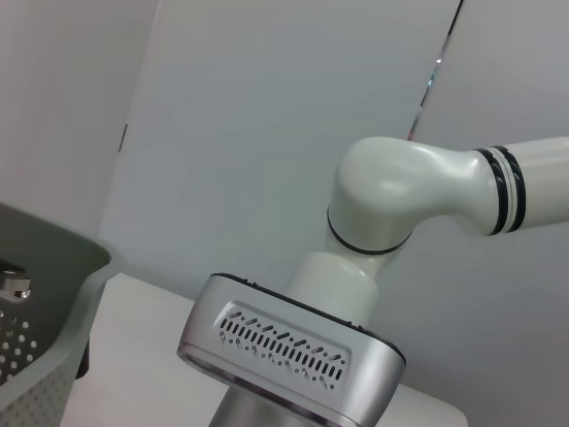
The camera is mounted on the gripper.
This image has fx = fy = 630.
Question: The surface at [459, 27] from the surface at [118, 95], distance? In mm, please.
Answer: 473 mm

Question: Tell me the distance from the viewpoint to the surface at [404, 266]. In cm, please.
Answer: 91.3 cm

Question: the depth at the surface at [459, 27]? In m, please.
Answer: 0.861 m

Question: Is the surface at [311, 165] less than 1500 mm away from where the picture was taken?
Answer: yes

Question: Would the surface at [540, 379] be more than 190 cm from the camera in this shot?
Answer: no

